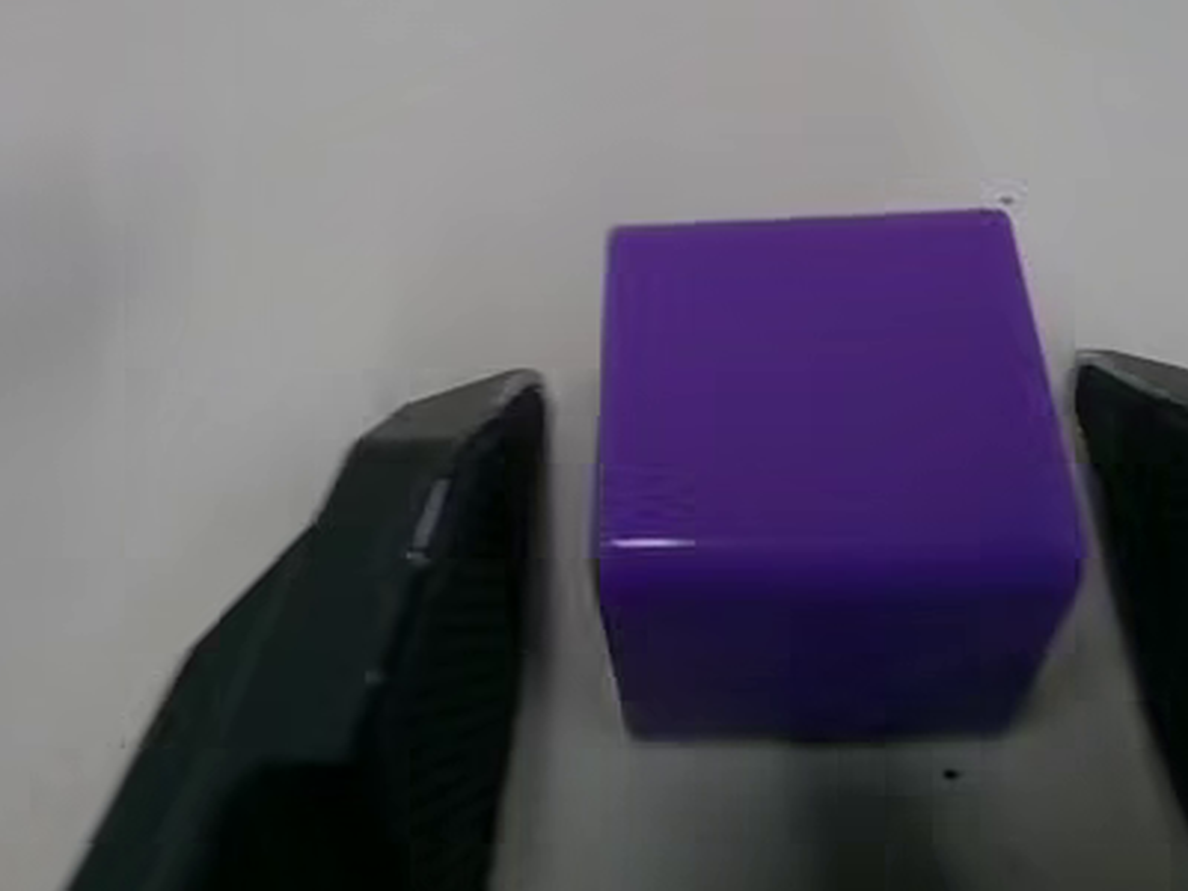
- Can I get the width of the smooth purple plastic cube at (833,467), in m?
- Around 0.031 metres, I'd say.
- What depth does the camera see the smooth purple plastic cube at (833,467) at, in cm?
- Somewhere near 7.7 centimetres.
